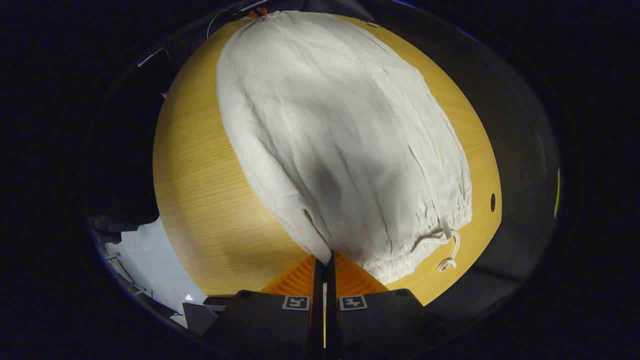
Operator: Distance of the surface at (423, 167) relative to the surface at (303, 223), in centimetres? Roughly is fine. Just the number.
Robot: 16
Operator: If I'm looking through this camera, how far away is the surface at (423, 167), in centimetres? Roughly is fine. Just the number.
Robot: 17
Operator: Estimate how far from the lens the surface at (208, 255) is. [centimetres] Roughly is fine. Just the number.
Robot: 12
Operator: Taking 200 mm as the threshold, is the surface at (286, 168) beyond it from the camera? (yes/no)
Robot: no
